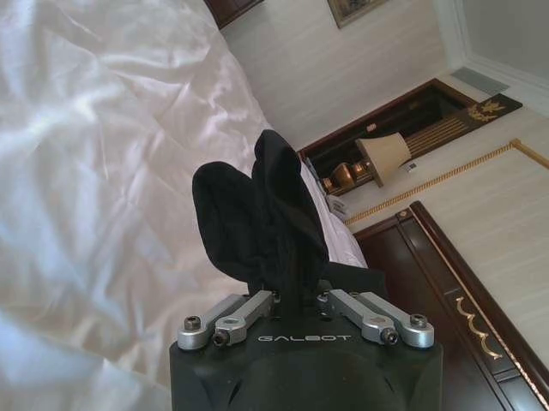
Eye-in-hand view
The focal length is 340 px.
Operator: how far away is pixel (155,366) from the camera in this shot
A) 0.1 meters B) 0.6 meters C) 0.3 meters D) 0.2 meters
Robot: C
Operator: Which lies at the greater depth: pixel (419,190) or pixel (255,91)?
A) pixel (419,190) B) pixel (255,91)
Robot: B
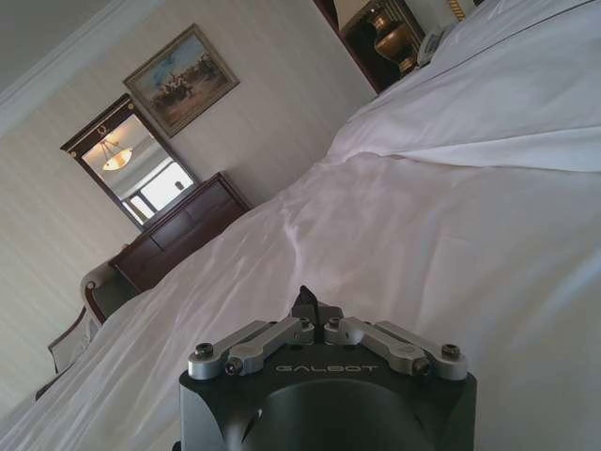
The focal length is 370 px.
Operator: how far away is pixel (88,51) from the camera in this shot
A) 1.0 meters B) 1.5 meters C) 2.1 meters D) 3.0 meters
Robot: D
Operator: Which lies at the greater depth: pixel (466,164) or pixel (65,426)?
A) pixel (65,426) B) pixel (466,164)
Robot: A
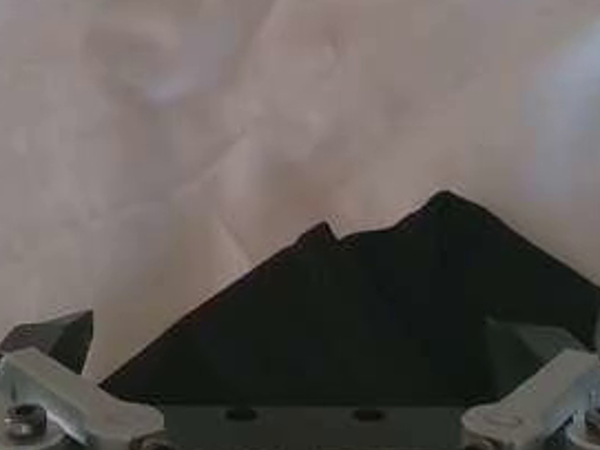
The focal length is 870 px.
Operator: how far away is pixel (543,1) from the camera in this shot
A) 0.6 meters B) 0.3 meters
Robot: B
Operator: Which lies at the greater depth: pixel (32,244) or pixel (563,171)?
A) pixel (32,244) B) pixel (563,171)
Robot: A
